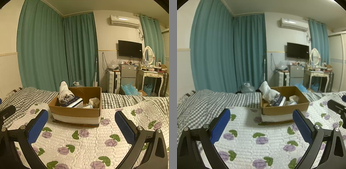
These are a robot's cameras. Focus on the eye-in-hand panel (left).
the depth at the white quilt located at column 88, row 143?
A. 15.7 cm B. 24.6 cm
B.
How distant is the white sock located at column 63, row 90 from the open cardboard box located at column 76, row 111?
A. 12.7 cm B. 58.6 cm C. 27.3 cm
A.
In the actual world, the dark TV located at column 130, row 48 is how far from the white suitcase located at column 113, row 81?
A. 348.7 cm B. 189.6 cm C. 56.0 cm D. 103.1 cm
D.
Please compare the white sock located at column 63, row 90 and the small grey fridge located at column 128, row 74 and say which is nearer to the camera.
A. the small grey fridge B. the white sock
B.
How far does the open cardboard box located at column 76, row 111 lie from the point of view of this shot?
A. 14.6 cm B. 28.8 cm
B.
